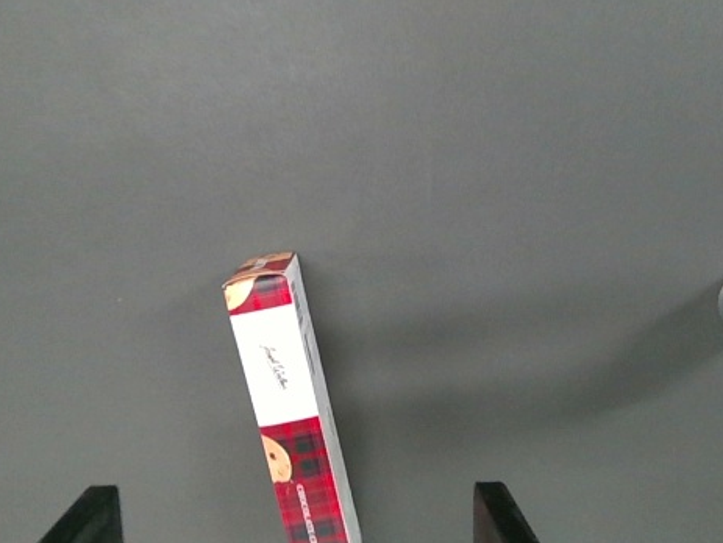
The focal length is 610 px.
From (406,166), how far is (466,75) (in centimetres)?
7.3

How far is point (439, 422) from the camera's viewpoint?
0.471 meters

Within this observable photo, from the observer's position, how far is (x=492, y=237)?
1.466ft

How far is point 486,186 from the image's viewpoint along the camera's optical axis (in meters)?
0.441

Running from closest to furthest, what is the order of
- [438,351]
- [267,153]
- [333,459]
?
[333,459], [267,153], [438,351]

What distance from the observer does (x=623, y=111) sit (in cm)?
43.4

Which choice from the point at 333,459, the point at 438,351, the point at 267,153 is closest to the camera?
the point at 333,459

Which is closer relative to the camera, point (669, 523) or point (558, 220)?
point (558, 220)

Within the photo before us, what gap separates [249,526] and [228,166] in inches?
11.34

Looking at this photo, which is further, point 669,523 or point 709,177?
point 669,523

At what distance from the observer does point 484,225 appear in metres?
0.445

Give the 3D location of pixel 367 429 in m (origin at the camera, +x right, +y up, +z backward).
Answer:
(0.005, -0.124, -0.471)

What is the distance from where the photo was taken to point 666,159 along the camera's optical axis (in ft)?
1.447

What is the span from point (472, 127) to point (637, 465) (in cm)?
29.6

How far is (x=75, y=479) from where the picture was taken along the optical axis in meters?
0.472

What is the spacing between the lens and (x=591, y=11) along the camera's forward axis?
422mm

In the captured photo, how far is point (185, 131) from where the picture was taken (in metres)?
0.428

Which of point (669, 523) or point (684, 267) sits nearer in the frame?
point (684, 267)

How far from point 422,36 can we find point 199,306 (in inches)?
9.85

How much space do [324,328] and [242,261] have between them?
0.258ft

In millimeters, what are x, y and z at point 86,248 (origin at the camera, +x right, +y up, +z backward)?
(-203, 17, -440)

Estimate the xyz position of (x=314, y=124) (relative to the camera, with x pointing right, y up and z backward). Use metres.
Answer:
(-0.033, 0.104, -0.429)

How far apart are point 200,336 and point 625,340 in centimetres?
32.2
